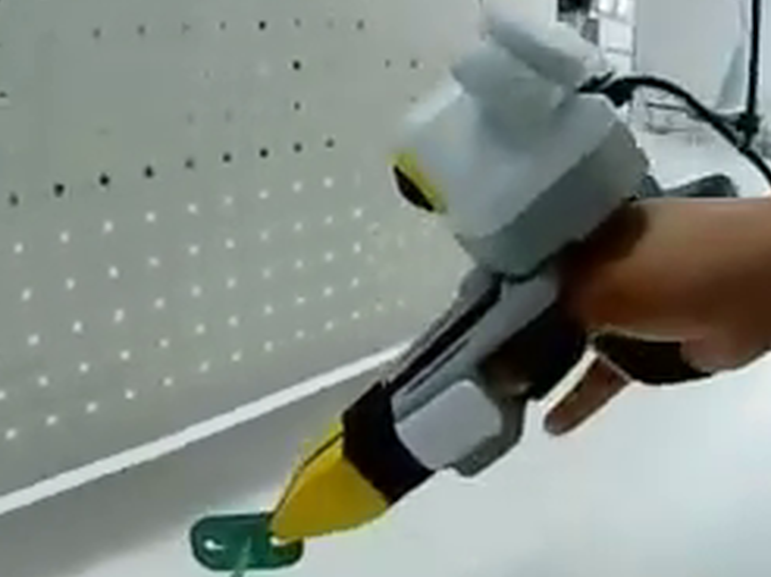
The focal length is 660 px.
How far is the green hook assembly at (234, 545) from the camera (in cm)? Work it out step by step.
Physical size ≈ 3.2 cm
Edges: (202, 518), (265, 570)
Size in the image = √((265 - 202)² + (570 - 518)²) = 82 px
Distance = focal length × physical size / size in the image = 660 × 3.2 / 82 = 25.8 cm
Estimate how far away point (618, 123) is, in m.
0.187
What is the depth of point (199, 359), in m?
0.413
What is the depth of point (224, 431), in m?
0.437
